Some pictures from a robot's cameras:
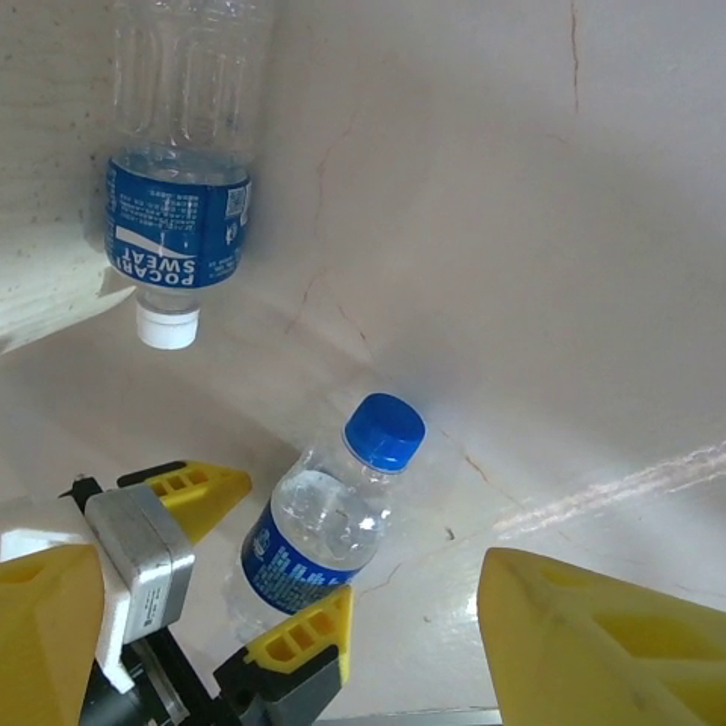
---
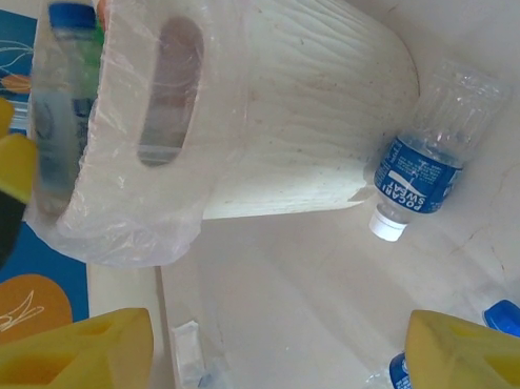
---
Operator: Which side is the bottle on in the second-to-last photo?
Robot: left
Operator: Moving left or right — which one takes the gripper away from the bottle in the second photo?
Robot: left
